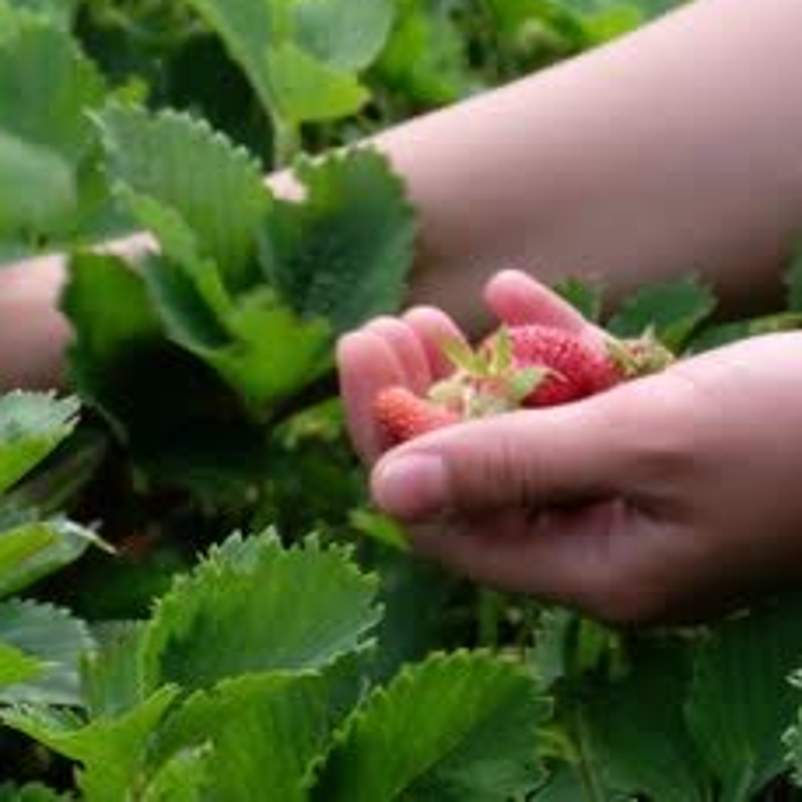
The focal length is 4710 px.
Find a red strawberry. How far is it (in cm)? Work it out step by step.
Pixel: (555, 362)
Edge pixels: (488, 341), (621, 379)
Size in pixels = sqrt((621 - 488)**2 + (379 - 341)**2) = 138 px
True size ~ 3.2 cm
Depth = focal length * true size / size in pixels = 4710 * 3.2 / 138 = 109.2 cm
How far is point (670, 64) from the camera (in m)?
1.23
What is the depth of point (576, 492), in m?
1.04
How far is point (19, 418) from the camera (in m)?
0.94
